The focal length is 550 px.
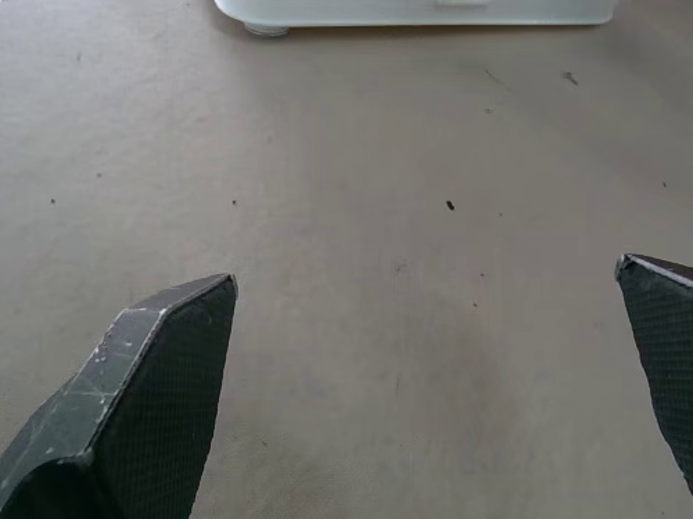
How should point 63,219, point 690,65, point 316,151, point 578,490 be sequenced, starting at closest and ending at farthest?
point 578,490
point 63,219
point 316,151
point 690,65

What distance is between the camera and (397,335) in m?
0.145

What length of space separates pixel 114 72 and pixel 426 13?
121 millimetres

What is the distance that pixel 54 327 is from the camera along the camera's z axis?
0.134 m

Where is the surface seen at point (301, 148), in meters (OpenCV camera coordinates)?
(-0.015, -0.037, 0.181)

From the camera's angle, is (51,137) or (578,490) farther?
(51,137)

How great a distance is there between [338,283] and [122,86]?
0.103 meters

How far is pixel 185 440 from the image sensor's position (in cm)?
7.6

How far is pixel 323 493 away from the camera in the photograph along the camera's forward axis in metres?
0.119

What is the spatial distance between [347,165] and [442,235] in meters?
0.040

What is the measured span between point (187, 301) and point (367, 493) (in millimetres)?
66

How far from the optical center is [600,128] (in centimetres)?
21.4

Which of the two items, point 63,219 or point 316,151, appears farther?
point 316,151

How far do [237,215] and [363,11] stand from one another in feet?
0.340

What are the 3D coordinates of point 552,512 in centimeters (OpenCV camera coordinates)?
(4.7, 5.9, 12.3)

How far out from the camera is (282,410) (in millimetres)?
129

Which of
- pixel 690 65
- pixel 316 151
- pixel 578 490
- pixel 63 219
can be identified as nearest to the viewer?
pixel 578 490

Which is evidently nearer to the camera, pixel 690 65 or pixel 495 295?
pixel 495 295

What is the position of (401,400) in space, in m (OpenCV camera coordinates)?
(0.014, 0.035, 0.135)

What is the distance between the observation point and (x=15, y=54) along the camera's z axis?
7.42 inches

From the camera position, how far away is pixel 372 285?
0.154 meters

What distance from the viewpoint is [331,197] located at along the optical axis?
171 mm

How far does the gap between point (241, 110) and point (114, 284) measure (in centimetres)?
7.7
